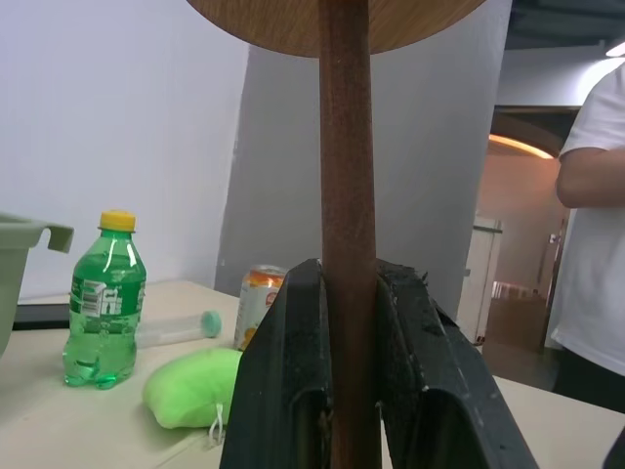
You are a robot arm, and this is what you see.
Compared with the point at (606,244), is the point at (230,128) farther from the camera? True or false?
true
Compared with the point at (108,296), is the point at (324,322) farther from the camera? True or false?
false
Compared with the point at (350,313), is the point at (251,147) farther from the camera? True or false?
true
